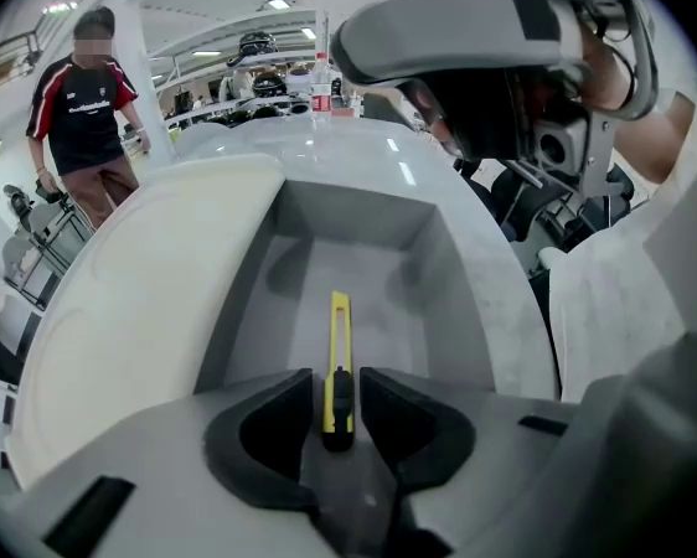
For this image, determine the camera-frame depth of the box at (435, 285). Roughly 5.2 inches
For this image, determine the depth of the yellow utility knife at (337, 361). Roughly 4.7 inches
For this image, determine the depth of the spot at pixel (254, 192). Roughly 4.2 inches
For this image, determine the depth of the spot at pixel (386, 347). Roughly 5.0 inches
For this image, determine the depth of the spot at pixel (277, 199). Roughly 5.8 inches
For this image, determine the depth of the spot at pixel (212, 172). Roughly 4.6 inches
